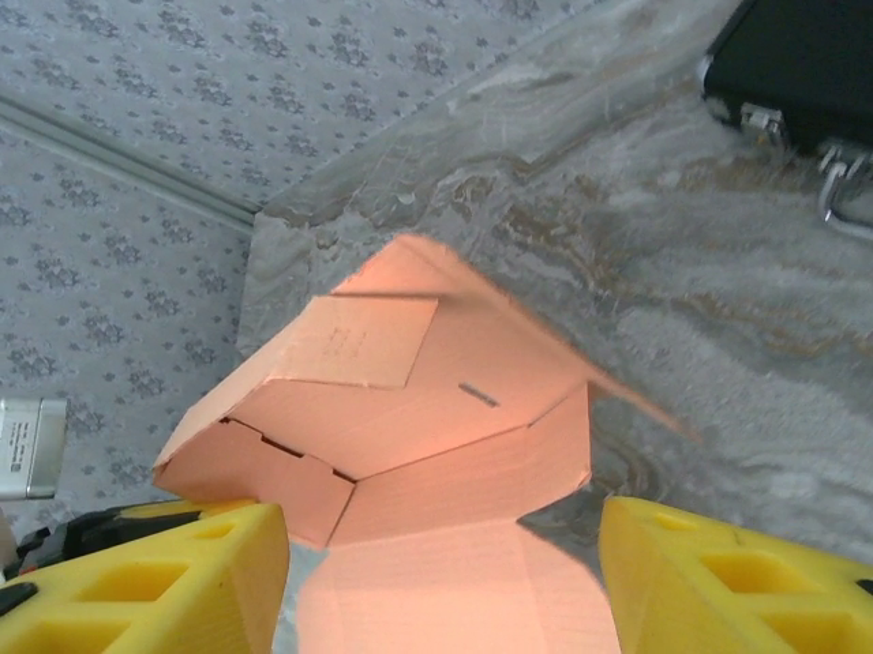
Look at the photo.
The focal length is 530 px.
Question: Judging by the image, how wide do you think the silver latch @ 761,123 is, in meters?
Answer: About 0.026 m, judging by the image.

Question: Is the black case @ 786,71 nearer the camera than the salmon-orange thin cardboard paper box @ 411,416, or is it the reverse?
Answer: Should be the salmon-orange thin cardboard paper box.

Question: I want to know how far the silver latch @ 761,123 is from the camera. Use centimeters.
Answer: That's 32.0 cm.

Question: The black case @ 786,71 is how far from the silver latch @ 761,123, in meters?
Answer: ~0.031 m

